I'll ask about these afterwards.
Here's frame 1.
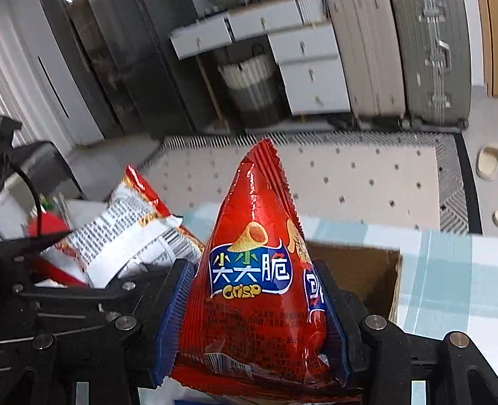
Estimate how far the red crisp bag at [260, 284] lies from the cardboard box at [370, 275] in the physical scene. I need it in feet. The 3D distance between the cardboard box at [370, 275] and the red crisp bag at [260, 284] comes to 0.8 ft.
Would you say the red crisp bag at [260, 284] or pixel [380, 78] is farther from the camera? Looking at the red crisp bag at [260, 284] and pixel [380, 78], the one further back is pixel [380, 78].
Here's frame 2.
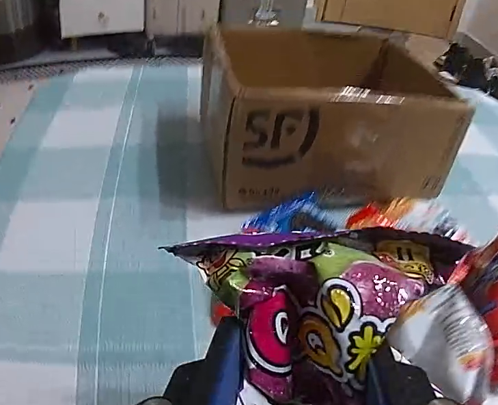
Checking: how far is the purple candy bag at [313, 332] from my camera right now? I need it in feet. Looking through the camera, the purple candy bag at [313, 332] is about 0.4 ft away.
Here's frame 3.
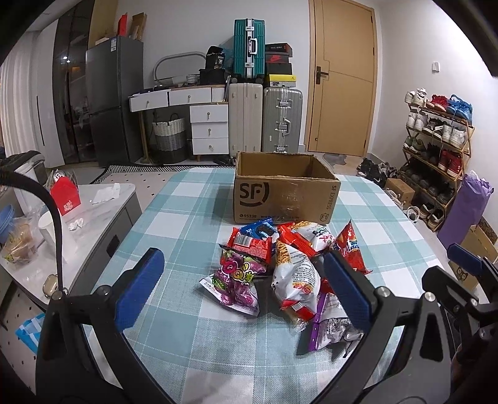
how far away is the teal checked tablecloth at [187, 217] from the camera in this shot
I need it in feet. In camera coordinates, the teal checked tablecloth at [187, 217] has a depth of 1.5 ft.
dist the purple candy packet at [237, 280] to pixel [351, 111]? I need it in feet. In the real scene, the purple candy packet at [237, 280] and pixel [351, 111] are separated by 10.1 ft, point to point.
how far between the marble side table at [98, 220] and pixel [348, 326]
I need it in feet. The distance from the marble side table at [98, 220] to pixel [348, 326] is 2.8 ft.
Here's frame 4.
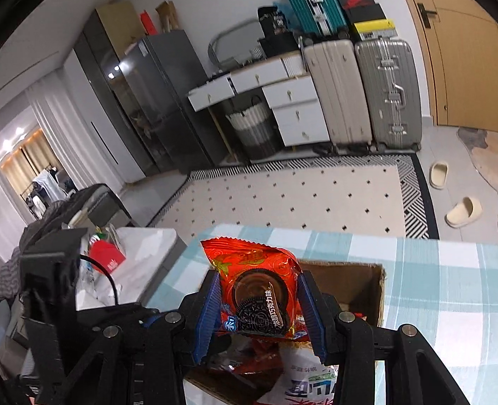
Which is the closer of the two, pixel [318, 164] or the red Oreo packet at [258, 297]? Of the two, pixel [318, 164] and the red Oreo packet at [258, 297], the one nearest the camera is the red Oreo packet at [258, 297].
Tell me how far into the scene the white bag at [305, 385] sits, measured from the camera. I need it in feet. From where the picture was taken, the white bag at [305, 385] is about 0.4 ft away.
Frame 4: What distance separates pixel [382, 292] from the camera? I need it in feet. The distance between the camera and pixel [382, 292] comes out to 0.5 ft.
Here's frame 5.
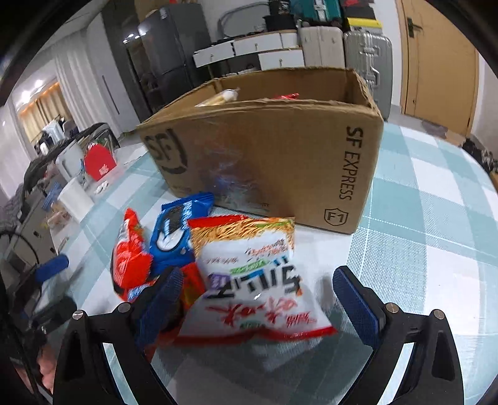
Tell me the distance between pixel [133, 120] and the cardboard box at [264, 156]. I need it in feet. In the real scene, pixel [133, 120] and the cardboard box at [264, 156] are separated by 11.6 ft, point to point.
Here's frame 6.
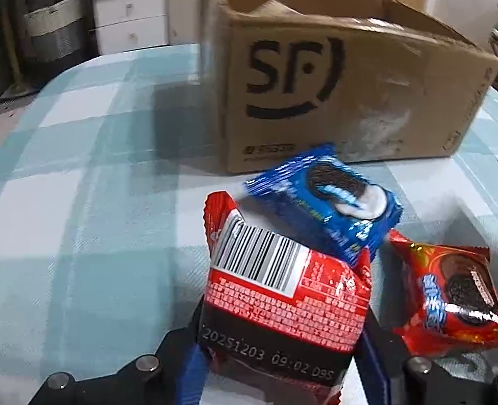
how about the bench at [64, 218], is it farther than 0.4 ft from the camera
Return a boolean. True
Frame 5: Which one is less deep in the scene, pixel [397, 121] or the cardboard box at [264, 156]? Between pixel [397, 121] and the cardboard box at [264, 156], the one closer to the camera is the cardboard box at [264, 156].
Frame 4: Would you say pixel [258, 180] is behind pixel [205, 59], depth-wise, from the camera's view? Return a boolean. False
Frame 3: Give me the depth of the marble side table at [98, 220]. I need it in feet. The camera sees the marble side table at [98, 220] at a depth of 2.0 ft.
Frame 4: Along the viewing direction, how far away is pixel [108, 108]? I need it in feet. The range from the camera to pixel [108, 108] is 7.8 ft.
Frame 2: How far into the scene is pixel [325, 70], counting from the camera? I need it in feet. The depth of pixel [325, 70] is 1.6 ft.
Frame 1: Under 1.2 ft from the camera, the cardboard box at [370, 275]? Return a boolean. True
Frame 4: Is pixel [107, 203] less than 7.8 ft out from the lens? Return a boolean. True
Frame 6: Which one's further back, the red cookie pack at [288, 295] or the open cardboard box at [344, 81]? Ranking the red cookie pack at [288, 295] and the open cardboard box at [344, 81] by depth, the farther comes out as the open cardboard box.
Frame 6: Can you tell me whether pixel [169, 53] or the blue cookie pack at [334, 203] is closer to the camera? Comparing pixel [169, 53] with the blue cookie pack at [334, 203], the nearer to the camera is the blue cookie pack at [334, 203].
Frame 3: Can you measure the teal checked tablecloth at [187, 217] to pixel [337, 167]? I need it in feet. The estimated distance from pixel [337, 167] to the teal checked tablecloth at [187, 217] is 7.8 ft.
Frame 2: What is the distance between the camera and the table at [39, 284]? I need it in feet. Looking through the camera, the table at [39, 284] is about 1.0 ft away.
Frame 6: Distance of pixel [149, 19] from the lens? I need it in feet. The estimated depth of pixel [149, 19] from the camera is 5.2 ft.
